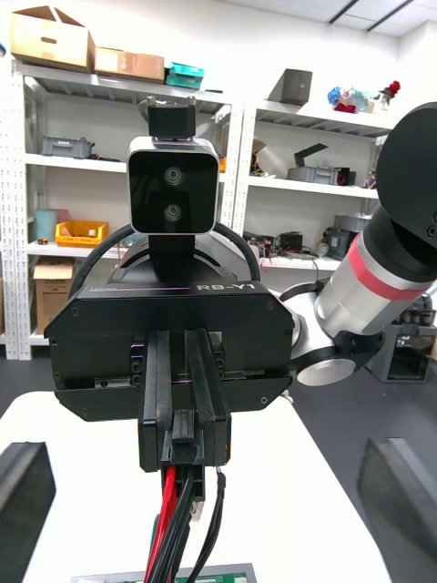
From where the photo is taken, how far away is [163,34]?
107.54 inches

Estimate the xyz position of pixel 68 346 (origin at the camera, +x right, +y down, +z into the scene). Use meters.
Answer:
(-0.071, 0.027, 0.173)

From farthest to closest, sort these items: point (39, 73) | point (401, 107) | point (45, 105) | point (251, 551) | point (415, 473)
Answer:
point (401, 107) > point (45, 105) > point (39, 73) > point (251, 551) > point (415, 473)

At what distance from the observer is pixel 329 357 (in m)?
0.446

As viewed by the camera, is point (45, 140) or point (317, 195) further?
point (317, 195)

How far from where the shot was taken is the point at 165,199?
0.177 meters

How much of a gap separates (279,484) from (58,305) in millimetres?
2162

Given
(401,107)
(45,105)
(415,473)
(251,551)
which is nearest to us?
(415,473)

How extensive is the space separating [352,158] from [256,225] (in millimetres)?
1039

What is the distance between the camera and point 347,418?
2218 mm

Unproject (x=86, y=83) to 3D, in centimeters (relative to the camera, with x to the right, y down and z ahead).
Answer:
(-82.1, -131.5, 224.8)

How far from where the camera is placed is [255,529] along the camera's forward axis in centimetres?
60.4

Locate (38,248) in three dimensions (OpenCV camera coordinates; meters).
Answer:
(-1.165, -0.276, 2.344)

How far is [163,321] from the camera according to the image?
6.94 inches

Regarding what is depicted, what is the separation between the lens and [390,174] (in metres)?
0.314

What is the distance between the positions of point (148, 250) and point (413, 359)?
324.6cm

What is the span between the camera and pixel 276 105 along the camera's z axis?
2.544 metres

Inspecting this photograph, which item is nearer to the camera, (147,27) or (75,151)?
(75,151)

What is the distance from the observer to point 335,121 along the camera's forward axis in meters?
2.693

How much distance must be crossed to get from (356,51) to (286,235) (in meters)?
1.664

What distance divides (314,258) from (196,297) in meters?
2.954

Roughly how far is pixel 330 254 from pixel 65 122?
7.828 ft

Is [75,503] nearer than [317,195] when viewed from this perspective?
Yes
